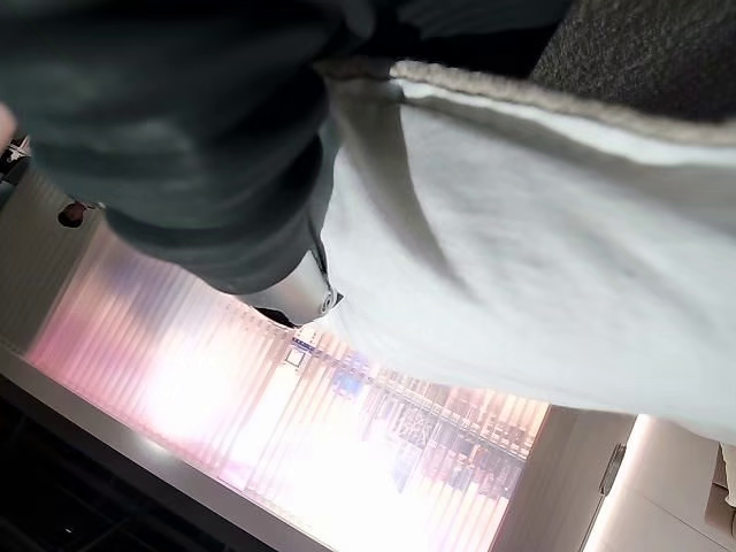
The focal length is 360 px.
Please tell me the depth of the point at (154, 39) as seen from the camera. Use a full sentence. The image puts the point at (154, 39) at a depth of 100 mm.
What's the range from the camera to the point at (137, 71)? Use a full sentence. The range from the camera to the point at (137, 71) is 106 mm.
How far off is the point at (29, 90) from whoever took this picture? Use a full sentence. The distance from the camera to the point at (29, 90) is 114 mm.
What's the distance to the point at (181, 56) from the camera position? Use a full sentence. The range from the camera to the point at (181, 56) is 106 mm.
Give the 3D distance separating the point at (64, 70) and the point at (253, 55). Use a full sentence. The distance of the point at (64, 70) from the point at (253, 55) is about 56 mm.
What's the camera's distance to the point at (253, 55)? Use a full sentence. Looking through the camera, the point at (253, 55) is about 111 mm away.
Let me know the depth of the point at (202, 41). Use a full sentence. By my estimate, the point at (202, 41) is 105 mm from the camera.
